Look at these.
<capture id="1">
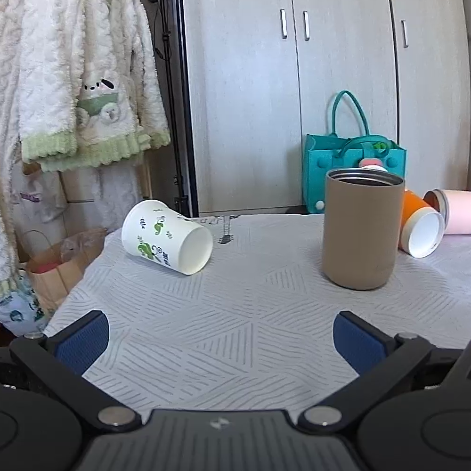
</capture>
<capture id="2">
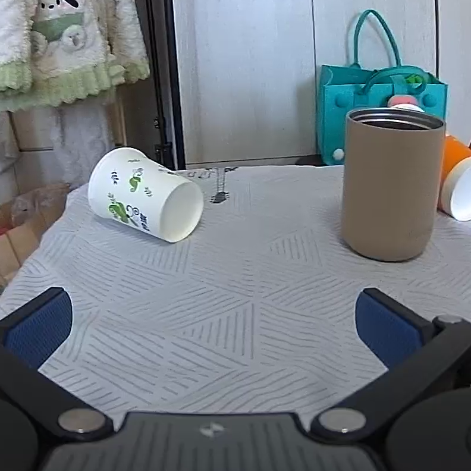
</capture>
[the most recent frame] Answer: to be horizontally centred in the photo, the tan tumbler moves left.
